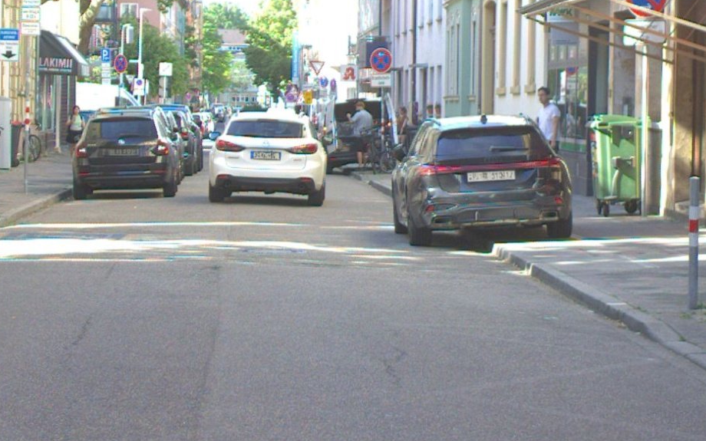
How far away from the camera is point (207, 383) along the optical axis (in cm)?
1430

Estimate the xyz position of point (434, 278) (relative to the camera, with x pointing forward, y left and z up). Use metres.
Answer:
(23.93, -0.74, -0.52)

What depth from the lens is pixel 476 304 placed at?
2087 centimetres

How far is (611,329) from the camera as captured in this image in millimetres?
18898

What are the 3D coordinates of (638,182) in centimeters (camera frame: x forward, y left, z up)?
(3511, -380, 51)

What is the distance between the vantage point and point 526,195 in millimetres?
29131

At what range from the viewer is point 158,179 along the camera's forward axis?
44405 millimetres

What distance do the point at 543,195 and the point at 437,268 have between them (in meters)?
4.01

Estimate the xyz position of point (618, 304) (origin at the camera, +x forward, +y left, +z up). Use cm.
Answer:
(2067, -207, -65)

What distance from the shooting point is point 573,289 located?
2336cm

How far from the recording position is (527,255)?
90.9ft

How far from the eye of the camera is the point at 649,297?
2095 centimetres

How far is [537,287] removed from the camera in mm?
23405
